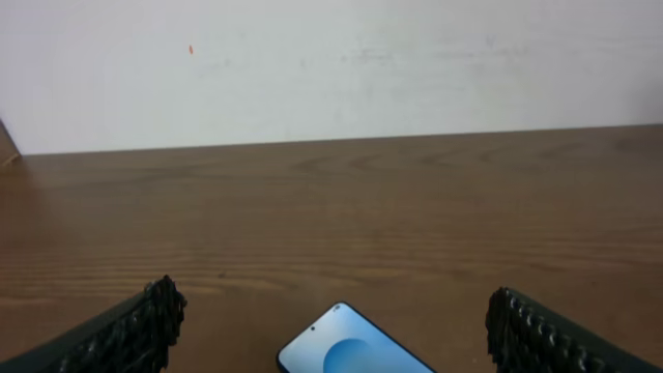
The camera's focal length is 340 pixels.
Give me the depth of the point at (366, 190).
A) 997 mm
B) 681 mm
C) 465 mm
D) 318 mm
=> C
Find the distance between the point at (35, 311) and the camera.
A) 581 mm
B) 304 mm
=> B
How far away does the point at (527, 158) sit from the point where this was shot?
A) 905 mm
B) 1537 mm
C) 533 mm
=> C
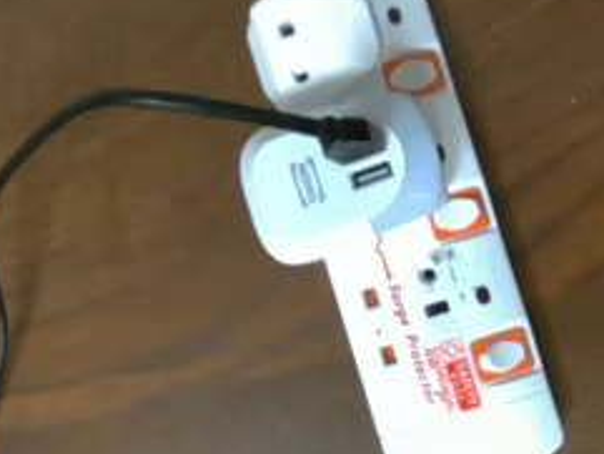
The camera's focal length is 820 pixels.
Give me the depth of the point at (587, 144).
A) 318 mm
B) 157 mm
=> A
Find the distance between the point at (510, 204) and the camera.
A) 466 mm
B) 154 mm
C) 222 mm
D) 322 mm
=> D
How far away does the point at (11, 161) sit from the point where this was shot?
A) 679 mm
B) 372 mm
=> B
